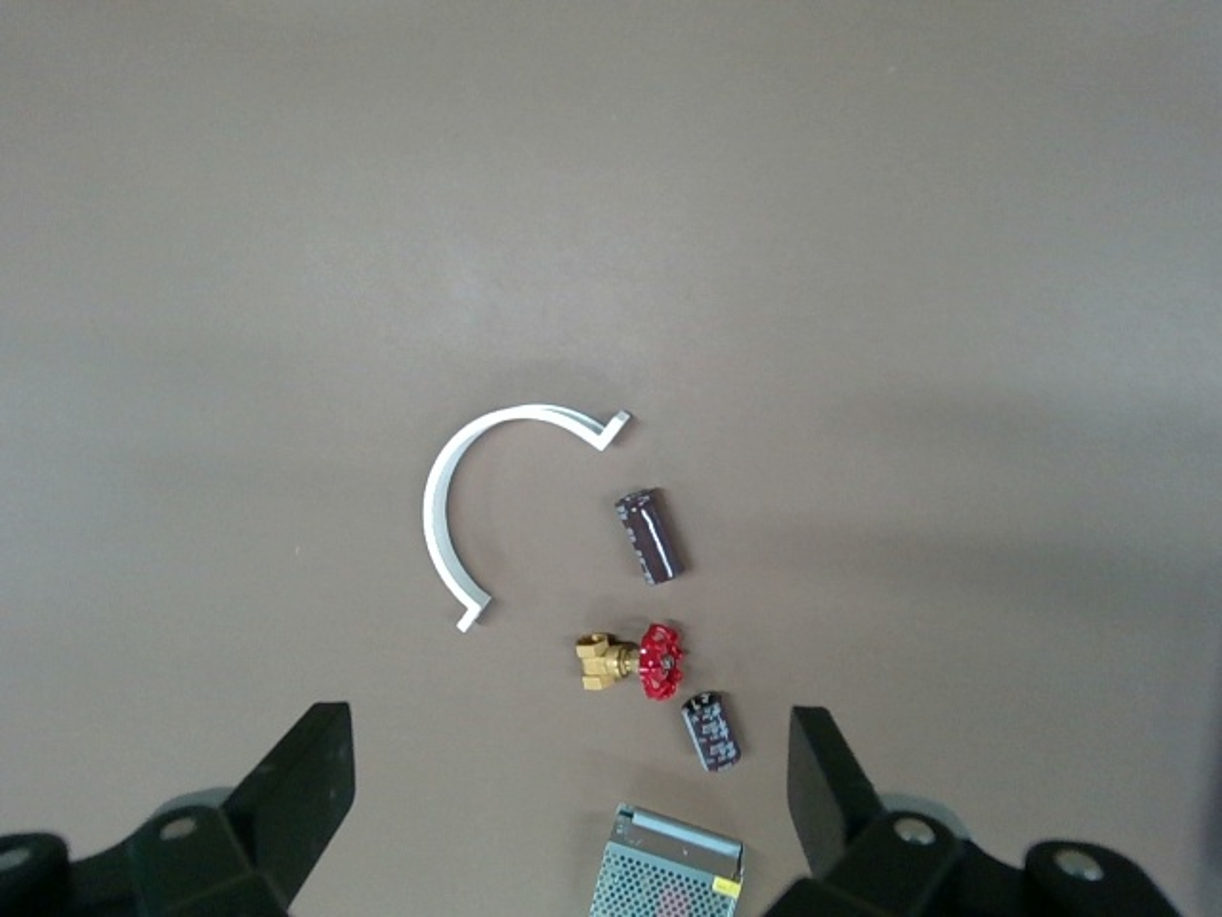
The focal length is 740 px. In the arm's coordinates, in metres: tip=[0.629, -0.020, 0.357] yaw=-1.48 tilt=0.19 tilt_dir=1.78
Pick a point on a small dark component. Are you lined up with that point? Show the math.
Small dark component: at (638, 507)
Spot straight below the gripper: (701, 497)
Gap right in the image: about -0.042 m
Gap up in the image: about -0.004 m
Image right, in the arm's axes = (cos(yaw), sin(yaw)) = (cos(-1.48), sin(-1.48)) = (0.091, -0.996)
Image up, in the arm's axes = (-sin(yaw), cos(yaw)) = (0.996, 0.091)
Move = gap right * image right + gap up * image up = -0.042 * (0.091, -0.996) + (-0.004) * (0.996, 0.091) = (-0.008, 0.041) m
New position = tip + move = (0.629, -0.020) + (-0.008, 0.041) = (0.621, 0.021) m
Distance to move = sqrt((-0.008)^2 + 0.041^2) = 0.042 m
Lined up (within 0.02 m)? 0.042 >= 0.02, so no
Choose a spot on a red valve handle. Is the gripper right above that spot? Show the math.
Red valve handle: at (659, 644)
Spot straight below the gripper: (701, 497)
Gap right in the image: about -0.027 m
Gap up in the image: about -0.097 m
Image right, in the arm's axes = (cos(yaw), sin(yaw)) = (cos(-1.48), sin(-1.48)) = (0.091, -0.996)
Image up, in the arm's axes = (-sin(yaw), cos(yaw)) = (0.996, 0.091)
Move = gap right * image right + gap up * image up = -0.027 * (0.091, -0.996) + (-0.097) * (0.996, 0.091) = (-0.099, 0.018) m
New position = tip + move = (0.629, -0.020) + (-0.099, 0.018) = (0.530, -0.002) m
Distance to move = sqrt((-0.099)^2 + 0.018^2) = 0.101 m
Lined up (within 0.02 m)? 0.101 >= 0.02, so no
